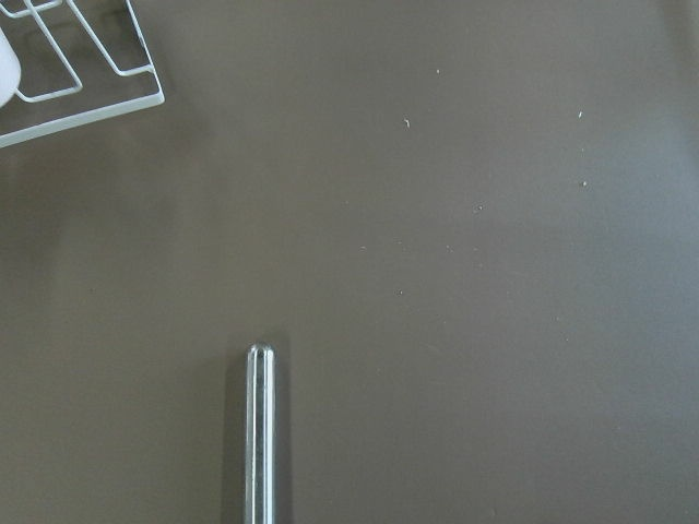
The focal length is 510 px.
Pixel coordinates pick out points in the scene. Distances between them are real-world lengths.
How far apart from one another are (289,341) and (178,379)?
88mm

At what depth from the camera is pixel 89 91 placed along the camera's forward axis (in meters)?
0.416

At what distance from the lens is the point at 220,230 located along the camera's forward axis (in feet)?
1.348

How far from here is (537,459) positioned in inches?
16.32

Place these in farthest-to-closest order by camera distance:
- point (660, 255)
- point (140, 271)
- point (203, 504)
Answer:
point (660, 255), point (140, 271), point (203, 504)

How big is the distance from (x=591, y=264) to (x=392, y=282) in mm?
185

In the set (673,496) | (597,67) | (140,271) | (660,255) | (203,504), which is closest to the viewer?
(203,504)

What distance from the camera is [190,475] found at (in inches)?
14.64

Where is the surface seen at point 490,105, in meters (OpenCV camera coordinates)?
(0.131, -0.149, 0.474)

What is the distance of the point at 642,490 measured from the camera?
423mm

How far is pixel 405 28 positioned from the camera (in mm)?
476

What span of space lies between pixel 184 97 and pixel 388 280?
231 mm

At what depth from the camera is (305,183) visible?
0.430 m

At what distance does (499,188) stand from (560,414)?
20.1cm

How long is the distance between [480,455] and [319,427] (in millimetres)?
132

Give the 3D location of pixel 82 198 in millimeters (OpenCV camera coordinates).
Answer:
(-210, -53, 399)

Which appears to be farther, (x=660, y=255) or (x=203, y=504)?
(x=660, y=255)

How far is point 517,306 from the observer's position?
17.26 inches

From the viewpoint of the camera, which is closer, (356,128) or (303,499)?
(303,499)

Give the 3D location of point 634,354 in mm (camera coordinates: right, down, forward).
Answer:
(250, 79, 446)

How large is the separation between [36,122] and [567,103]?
1.537 feet

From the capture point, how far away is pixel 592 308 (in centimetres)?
44.9

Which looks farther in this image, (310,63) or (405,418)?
(310,63)
